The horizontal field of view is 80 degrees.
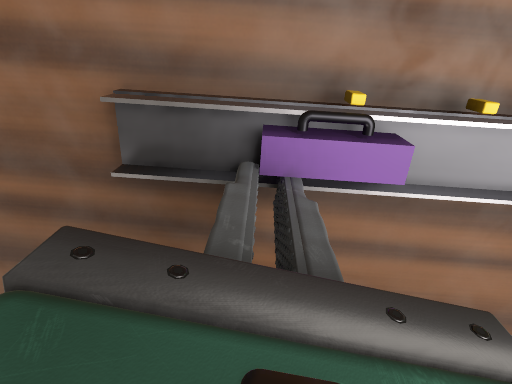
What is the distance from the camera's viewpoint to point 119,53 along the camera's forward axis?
0.183 metres

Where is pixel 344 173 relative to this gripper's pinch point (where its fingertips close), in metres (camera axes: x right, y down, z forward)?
(0.042, -0.006, -0.018)

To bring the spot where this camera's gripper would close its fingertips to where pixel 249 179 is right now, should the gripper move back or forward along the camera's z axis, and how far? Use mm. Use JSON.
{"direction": "back", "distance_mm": 32}

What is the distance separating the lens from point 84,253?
0.215 feet

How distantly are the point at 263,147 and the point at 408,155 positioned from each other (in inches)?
3.02

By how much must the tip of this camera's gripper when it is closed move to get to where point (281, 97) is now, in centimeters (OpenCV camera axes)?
(0.9, -5.4, 0.4)

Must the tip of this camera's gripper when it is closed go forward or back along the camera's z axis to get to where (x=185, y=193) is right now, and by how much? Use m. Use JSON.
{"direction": "forward", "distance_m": 0.034}

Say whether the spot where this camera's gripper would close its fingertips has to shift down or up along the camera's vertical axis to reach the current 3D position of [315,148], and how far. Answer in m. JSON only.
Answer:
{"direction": "up", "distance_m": 0.019}

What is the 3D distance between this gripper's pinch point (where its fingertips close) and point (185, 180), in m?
0.049

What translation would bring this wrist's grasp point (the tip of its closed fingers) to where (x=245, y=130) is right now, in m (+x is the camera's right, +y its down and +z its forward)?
(-0.013, -0.033, 0.003)

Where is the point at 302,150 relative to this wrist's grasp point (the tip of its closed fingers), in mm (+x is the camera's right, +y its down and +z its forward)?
(18, -18, -22)

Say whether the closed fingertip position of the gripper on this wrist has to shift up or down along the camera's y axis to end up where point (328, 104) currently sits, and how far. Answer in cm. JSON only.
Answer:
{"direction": "up", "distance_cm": 4.8}

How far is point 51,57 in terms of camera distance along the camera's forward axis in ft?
0.609

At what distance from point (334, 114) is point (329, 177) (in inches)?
1.33

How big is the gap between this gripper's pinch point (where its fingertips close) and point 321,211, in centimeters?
5.7

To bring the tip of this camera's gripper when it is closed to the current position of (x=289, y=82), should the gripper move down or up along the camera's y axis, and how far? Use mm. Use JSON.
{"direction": "up", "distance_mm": 62}

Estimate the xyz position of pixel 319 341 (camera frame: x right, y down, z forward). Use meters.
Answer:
(0.012, 0.029, 0.060)

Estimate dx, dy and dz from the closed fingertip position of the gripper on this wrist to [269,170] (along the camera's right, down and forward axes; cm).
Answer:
(0.1, -0.8, -1.6)

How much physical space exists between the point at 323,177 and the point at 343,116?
0.034 m

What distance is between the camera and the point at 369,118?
0.538 feet
